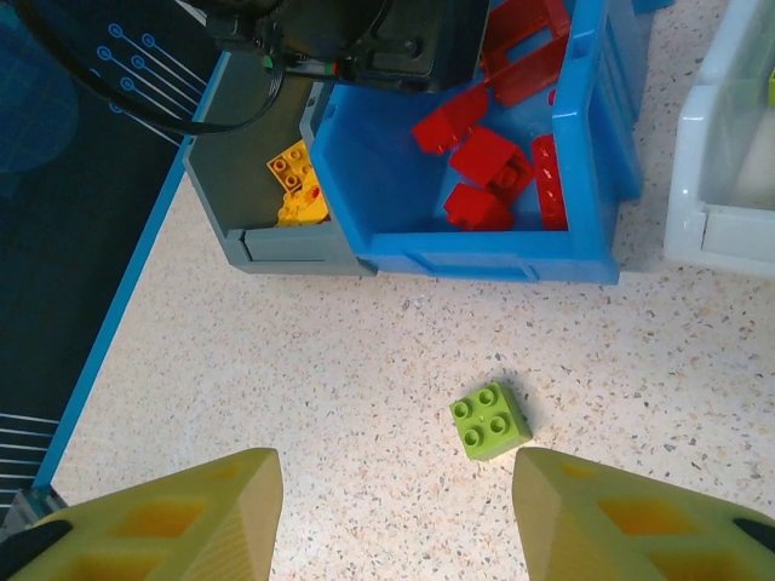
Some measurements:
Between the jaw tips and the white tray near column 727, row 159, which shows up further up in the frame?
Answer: The white tray near column 727, row 159
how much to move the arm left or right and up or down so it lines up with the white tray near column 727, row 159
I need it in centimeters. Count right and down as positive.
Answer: [15.1, -3.4]
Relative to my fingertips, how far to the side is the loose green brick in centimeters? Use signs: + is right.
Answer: 5.1
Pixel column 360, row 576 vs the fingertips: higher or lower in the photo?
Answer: Lower
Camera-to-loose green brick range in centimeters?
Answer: 24.5
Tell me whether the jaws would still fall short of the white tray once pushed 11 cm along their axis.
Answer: Yep
